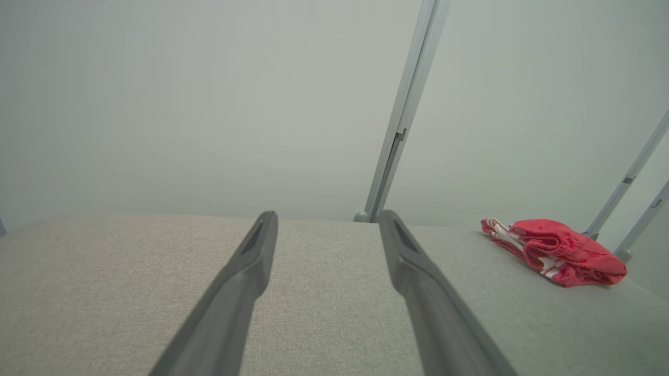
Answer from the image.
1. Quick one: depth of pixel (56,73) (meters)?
In this image, the depth of pixel (56,73) is roughly 0.470 m.
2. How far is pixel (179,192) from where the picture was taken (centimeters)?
Pixel (179,192) sits 63.7 cm from the camera.
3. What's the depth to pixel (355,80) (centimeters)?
The distance between the lens and pixel (355,80) is 60.8 cm.
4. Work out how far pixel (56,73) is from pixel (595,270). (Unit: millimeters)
The real-world distance between pixel (56,73) and pixel (595,270) is approximately 1052 mm.
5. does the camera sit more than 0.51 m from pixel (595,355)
No
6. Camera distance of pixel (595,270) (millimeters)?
Pixel (595,270) is at a depth of 402 mm.
